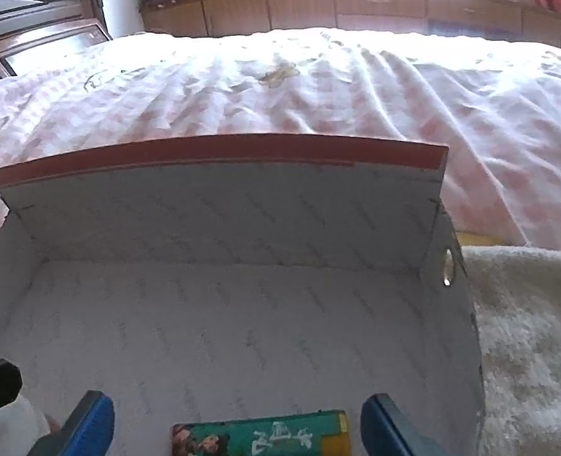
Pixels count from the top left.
1. I need to know which is nearer the camera, the lighter at pixel [261, 441] or the spot at pixel [487, 82].
the lighter at pixel [261, 441]
2. For this image, determine the depth of the spot at pixel [421, 23]. Measure in centimetres.
roughly 189.6 cm
3. Estimate the distance from the camera to the spot at pixel [368, 22]. Measure in centimetres.
roughly 195.7 cm
4. Tell me the distance between the camera and the spot at pixel [107, 270]. Measure in centimetres.
roughly 24.4 cm
5. If you stretched a string from the spot at pixel [39, 392] straight to the lighter at pixel [261, 441], how long would it be in centimetres?
roughly 13.6 cm
6. Estimate depth: the spot at pixel [39, 392]. Measure in centimetres.
roughly 17.5 cm
7. distance from camera to the spot at pixel [446, 173] in centimetres?
roughly 29.2 cm
